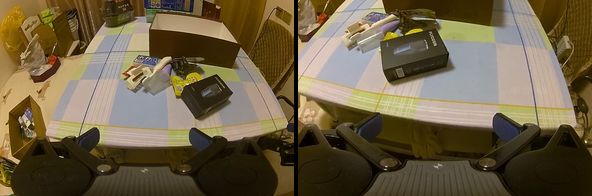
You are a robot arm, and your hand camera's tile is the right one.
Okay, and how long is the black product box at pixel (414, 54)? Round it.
Roughly 13 cm.
